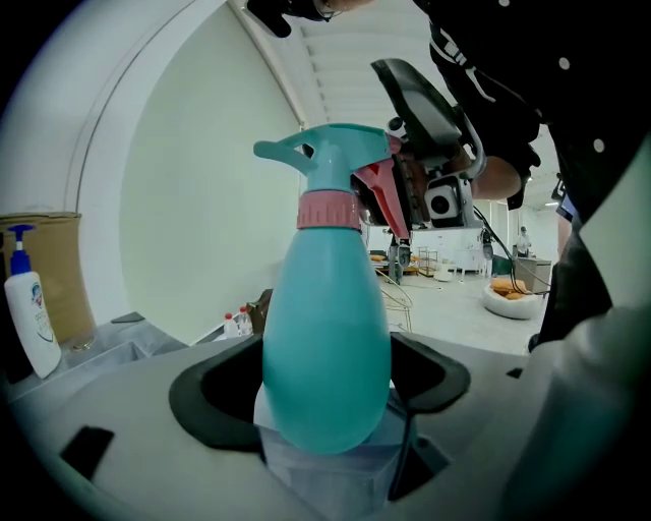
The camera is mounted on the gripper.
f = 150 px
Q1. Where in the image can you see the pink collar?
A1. (328, 211)

